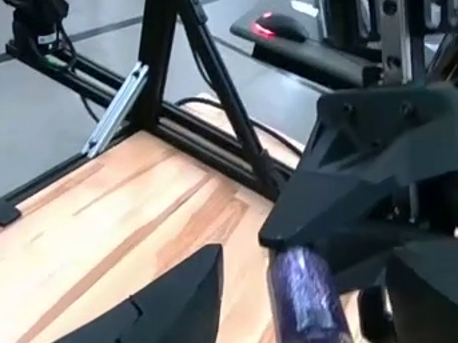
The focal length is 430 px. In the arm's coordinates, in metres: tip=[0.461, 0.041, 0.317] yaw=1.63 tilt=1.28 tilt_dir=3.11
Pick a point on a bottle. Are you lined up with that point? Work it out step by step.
Bottle: pixel (307, 307)
Going straight down, the gripper lands at: (301, 270)
Gap right in the image ≈ 0.000 m
Gap up in the image ≈ -0.013 m
Image right, in the arm's axes = (cos(yaw), sin(yaw)) = (cos(1.63), sin(1.63)) = (-0.059, 0.998)
Image up, in the arm's axes = (-sin(yaw), cos(yaw)) = (-0.998, -0.059)
Move = gap right × image right + gap up × image up = 0.000 × (-0.059, 0.998) + (-0.013) × (-0.998, -0.059) = (0.013, 0.001) m
Goal = tip + move = (0.461, 0.041) + (0.013, 0.001) = (0.474, 0.042) m
Distance to move = √(0.013² + 0.001²) = 0.013 m
Lined up (within 0.02 m)? 0.013 < 0.02, so yes
